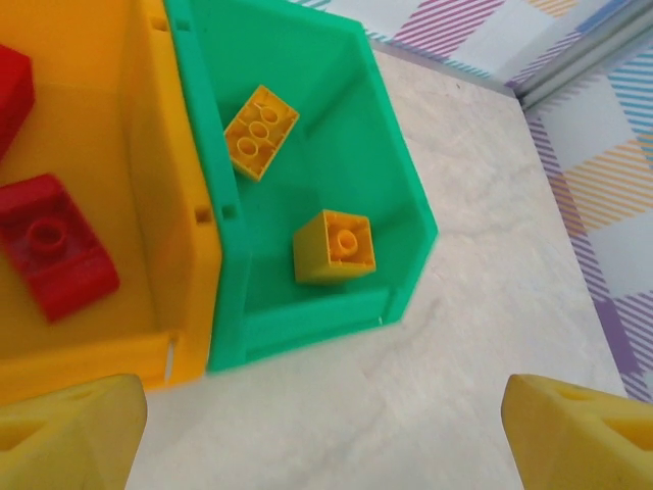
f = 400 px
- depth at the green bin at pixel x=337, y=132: 26cm.
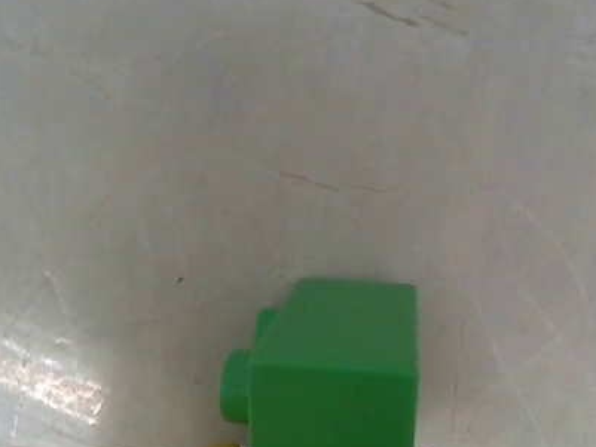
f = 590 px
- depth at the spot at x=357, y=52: 9cm.
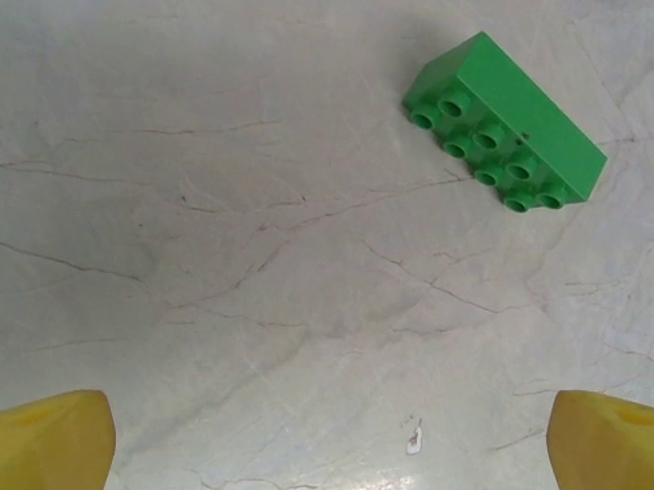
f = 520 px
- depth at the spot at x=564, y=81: 21cm.
